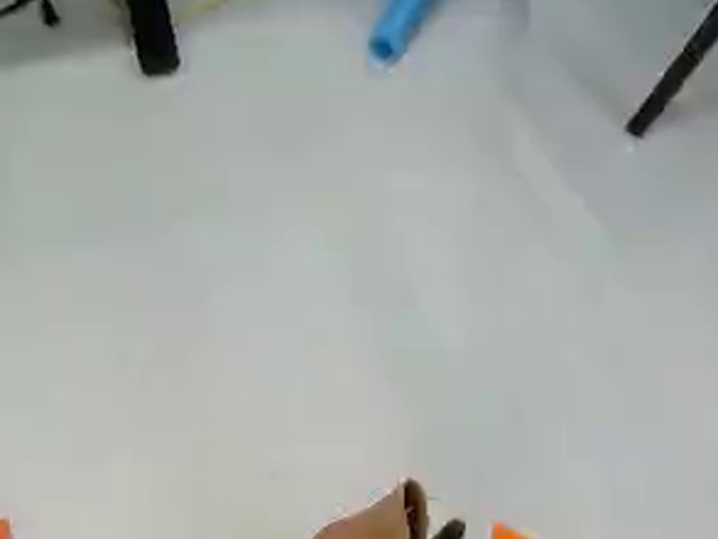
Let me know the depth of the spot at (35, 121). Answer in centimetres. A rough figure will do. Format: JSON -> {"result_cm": 103}
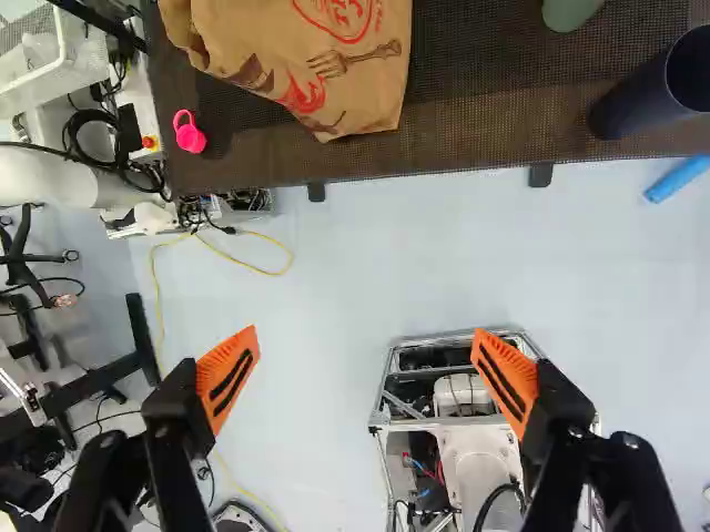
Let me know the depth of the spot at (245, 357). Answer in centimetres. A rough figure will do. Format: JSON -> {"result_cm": 16}
